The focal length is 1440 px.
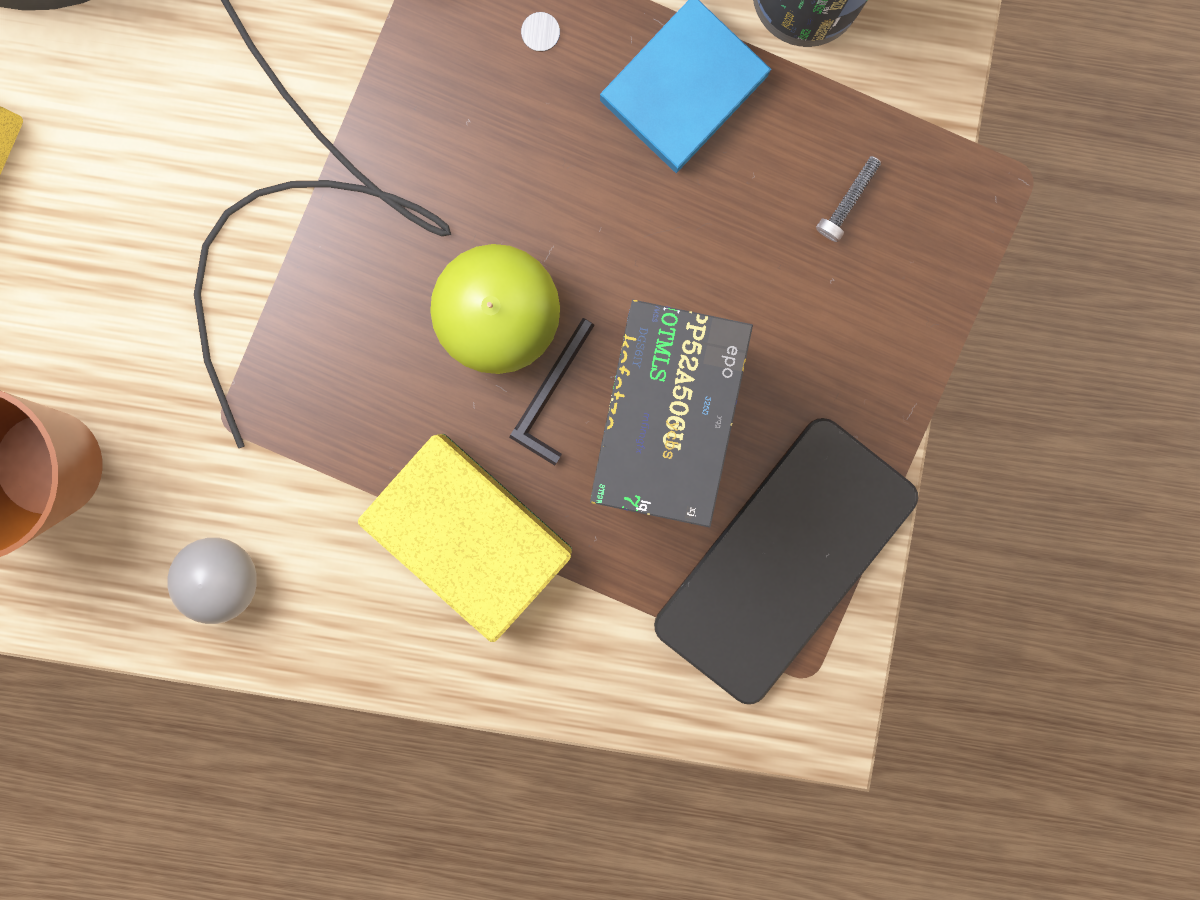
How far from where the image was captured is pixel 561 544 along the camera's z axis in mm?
795

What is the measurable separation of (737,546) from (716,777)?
78.2 cm

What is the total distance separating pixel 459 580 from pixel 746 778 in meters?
0.834

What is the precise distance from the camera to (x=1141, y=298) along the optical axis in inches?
59.75

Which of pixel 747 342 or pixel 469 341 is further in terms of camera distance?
pixel 469 341

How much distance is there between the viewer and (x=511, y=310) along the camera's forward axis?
0.756 m

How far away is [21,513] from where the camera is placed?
813 mm

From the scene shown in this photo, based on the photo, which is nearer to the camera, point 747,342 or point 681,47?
point 747,342

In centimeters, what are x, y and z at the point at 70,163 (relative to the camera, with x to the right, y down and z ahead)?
(-30.2, -16.3, 81.8)

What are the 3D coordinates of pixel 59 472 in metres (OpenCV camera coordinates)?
(-0.273, 0.011, 0.726)

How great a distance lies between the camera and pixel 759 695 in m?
0.819

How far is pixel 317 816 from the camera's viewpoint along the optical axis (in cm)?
154.2

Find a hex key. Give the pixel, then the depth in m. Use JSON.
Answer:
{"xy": [546, 393], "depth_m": 0.814}

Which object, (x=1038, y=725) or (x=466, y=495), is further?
(x=1038, y=725)

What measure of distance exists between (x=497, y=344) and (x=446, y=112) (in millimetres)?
150

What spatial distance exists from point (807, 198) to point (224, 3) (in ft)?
1.140

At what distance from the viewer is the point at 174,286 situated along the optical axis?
0.821 metres

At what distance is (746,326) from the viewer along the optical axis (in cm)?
67.8
